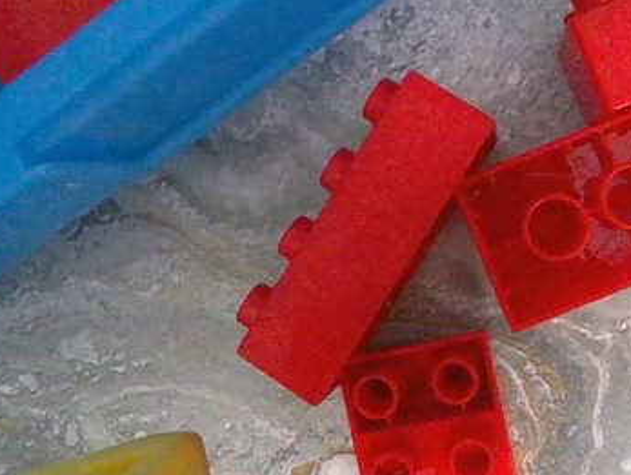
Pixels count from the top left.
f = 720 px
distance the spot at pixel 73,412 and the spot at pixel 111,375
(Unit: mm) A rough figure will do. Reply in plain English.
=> 14 millimeters or so.
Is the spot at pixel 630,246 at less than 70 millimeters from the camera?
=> no
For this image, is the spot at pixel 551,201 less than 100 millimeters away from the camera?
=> no
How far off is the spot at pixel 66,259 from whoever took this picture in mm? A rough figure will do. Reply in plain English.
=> 185 millimeters from the camera.
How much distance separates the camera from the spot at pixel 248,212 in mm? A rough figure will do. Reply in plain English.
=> Depth: 173 millimeters.
